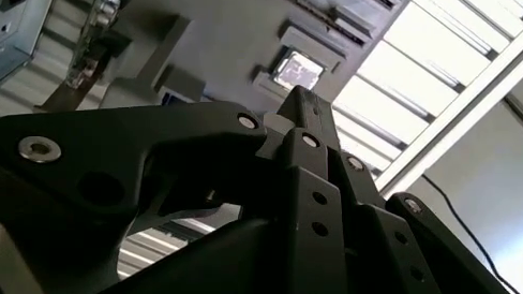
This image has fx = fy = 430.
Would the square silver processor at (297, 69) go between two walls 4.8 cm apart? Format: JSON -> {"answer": true}
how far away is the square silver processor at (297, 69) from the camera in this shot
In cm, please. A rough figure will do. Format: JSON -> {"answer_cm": 36}
